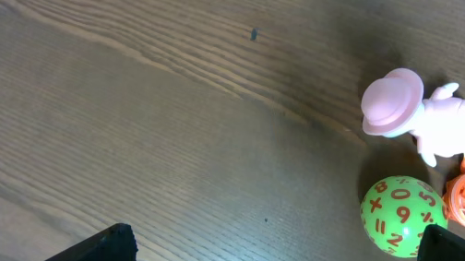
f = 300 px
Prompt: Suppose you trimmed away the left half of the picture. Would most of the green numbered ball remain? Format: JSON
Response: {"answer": "yes"}

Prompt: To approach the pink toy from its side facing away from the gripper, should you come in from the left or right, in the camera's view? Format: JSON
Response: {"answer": "right"}

